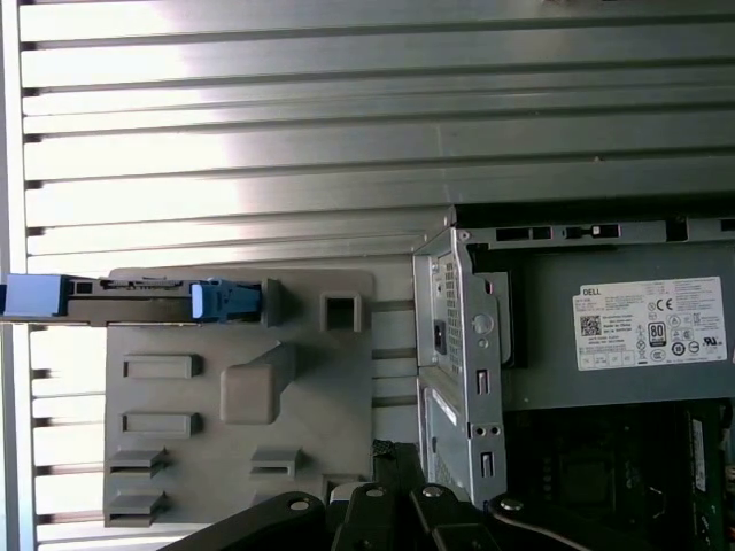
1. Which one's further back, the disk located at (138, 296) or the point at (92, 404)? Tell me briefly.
The point at (92, 404) is the more distant one.
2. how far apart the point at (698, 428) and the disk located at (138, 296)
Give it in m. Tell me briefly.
About 0.400 m, straight-line.
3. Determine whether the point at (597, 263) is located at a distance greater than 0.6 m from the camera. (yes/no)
no
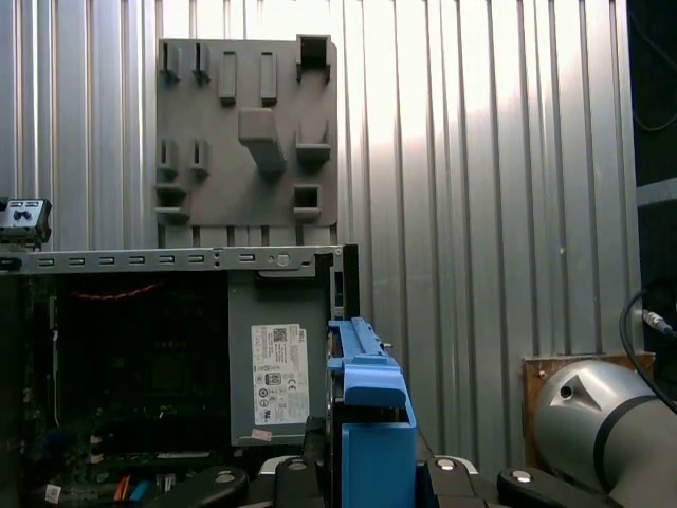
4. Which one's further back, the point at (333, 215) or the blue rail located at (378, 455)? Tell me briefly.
The point at (333, 215) is the more distant one.
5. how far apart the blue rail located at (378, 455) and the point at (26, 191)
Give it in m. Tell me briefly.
About 0.533 m, straight-line.
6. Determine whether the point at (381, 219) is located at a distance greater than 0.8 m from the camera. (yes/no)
no
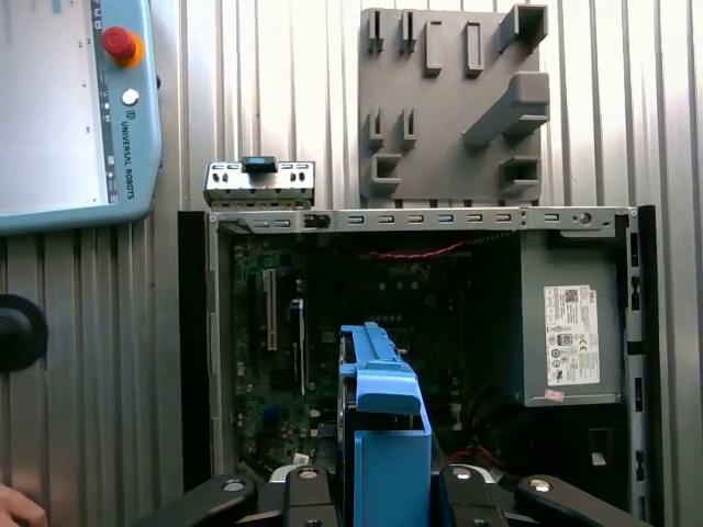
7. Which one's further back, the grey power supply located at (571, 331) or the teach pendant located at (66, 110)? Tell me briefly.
The teach pendant is the more distant one.
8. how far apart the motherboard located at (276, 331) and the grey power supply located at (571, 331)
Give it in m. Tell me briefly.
About 0.279 m, straight-line.
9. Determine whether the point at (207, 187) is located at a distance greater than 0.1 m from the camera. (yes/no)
yes
